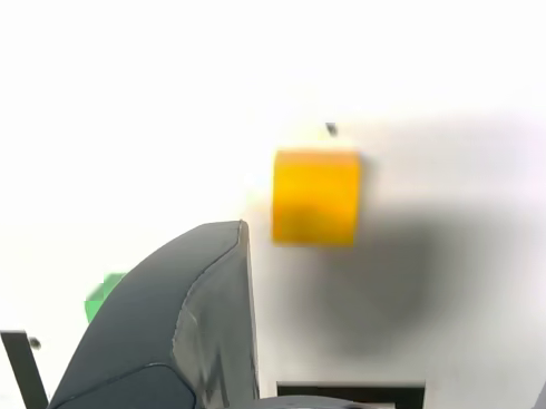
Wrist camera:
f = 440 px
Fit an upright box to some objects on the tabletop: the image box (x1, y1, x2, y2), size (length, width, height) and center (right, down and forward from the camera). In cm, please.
1. orange cube: [272, 148, 361, 246], [4.0, 3.9, 4.1], [2.0, -0.6, 22.5] cm

